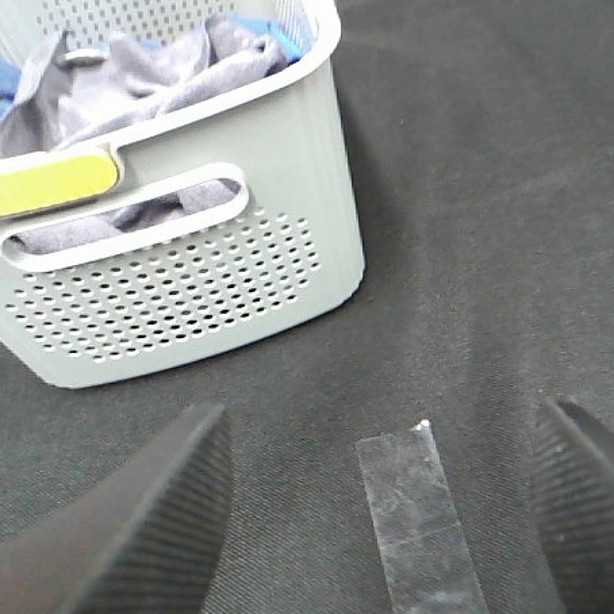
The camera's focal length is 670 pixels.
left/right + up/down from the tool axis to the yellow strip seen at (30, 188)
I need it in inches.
left 5.9 and up 0.1

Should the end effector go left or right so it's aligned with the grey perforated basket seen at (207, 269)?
left

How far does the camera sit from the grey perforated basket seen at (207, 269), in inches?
14.8

